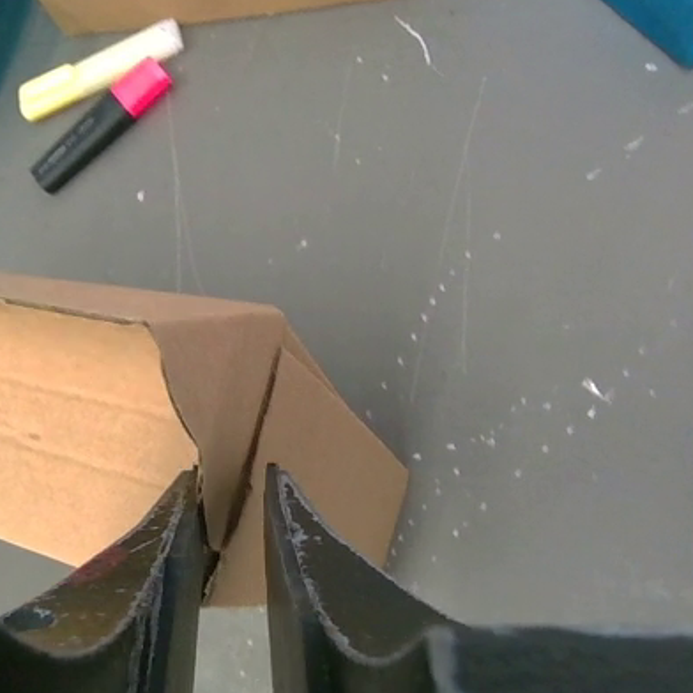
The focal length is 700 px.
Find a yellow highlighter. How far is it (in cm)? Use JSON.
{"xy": [73, 82], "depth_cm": 44.8}
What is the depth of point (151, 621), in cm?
8.2
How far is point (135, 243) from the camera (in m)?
0.412
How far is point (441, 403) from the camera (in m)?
0.323
